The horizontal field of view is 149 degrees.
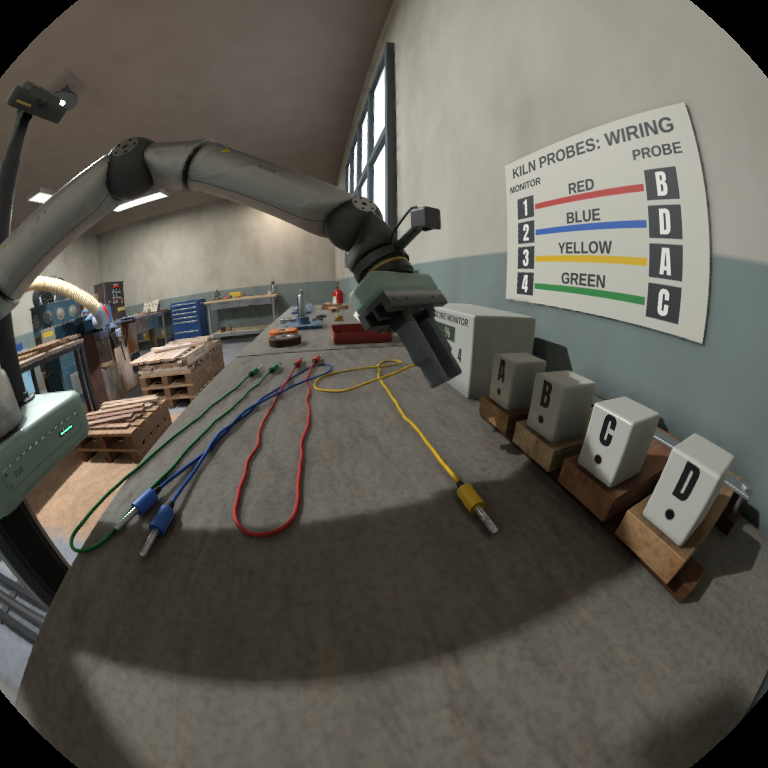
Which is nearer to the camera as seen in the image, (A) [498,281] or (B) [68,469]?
(A) [498,281]

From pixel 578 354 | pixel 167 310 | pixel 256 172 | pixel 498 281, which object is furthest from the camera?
pixel 167 310

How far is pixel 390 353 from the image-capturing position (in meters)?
0.727

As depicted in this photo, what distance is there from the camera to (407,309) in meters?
0.304

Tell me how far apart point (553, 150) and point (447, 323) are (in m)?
0.381

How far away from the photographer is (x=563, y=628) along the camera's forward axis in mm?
108

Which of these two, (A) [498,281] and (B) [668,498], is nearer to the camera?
(B) [668,498]

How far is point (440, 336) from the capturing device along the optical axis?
1.085 feet

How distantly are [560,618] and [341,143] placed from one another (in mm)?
4602

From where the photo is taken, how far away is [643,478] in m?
0.170

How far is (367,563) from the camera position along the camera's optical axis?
0.570ft

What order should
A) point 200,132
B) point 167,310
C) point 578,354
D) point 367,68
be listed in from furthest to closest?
1. point 167,310
2. point 200,132
3. point 367,68
4. point 578,354

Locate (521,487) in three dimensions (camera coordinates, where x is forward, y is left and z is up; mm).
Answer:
(243, -127, -96)

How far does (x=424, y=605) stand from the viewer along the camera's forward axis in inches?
5.55

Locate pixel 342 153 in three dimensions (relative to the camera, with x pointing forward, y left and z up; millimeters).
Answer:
(3434, 615, 3418)

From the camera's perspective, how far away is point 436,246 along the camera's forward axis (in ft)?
2.937

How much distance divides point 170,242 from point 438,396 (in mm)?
7174

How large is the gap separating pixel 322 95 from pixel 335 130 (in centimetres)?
85.0

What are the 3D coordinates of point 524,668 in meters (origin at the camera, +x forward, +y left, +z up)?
(0.091, -0.074, -0.150)

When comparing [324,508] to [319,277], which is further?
[319,277]

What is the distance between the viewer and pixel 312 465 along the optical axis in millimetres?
284

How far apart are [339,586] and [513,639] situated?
111 millimetres

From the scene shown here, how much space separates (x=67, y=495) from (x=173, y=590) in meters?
2.204
